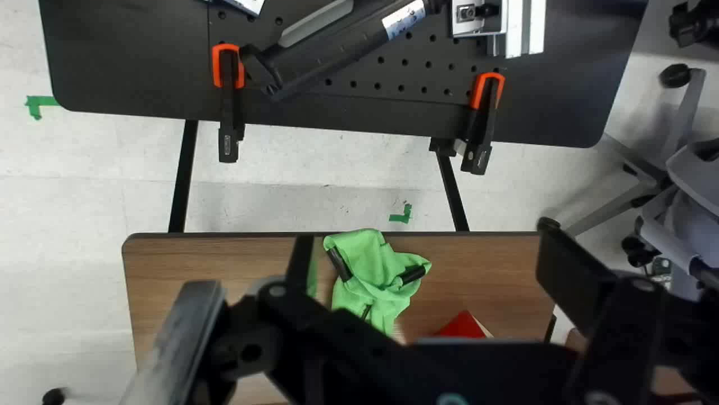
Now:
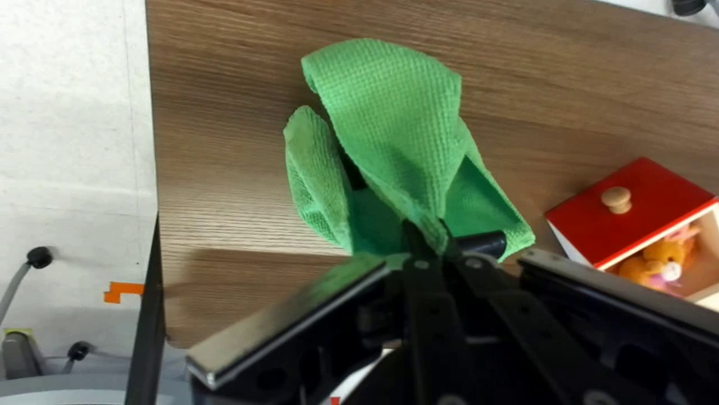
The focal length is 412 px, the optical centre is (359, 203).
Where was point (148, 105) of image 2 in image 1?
hidden
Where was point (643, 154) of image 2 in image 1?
[464, 309]
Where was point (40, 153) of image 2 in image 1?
[56, 309]
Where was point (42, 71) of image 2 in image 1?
[60, 245]
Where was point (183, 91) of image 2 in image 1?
[151, 323]
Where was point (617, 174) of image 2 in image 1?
[451, 322]
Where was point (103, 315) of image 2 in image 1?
out of view
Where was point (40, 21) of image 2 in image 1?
[59, 210]
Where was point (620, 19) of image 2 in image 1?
[412, 244]
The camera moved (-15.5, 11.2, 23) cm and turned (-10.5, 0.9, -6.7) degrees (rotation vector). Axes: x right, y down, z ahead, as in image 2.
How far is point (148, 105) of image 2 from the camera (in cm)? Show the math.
Same point in image 1: hidden, so can't triangulate
Estimated depth ≈ 107.1 cm
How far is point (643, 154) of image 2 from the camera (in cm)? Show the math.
Same point in image 1: (464, 309)
Lens distortion: small
Without the rotation = (464, 309) rotated by (10.5, -0.9, 6.7) degrees = (446, 242)
Shift in x = 446 − 643 = -197 px
Pixels from centre = 446 − 359 = 87 px
Depth = (focal length × move right − pixels from centre × move ahead) / shift = (412 × (-15.5) − 87 × 23) / (-197) = (-6386 − 2001) / (-197) = -8387 / (-197) = 42.6 cm
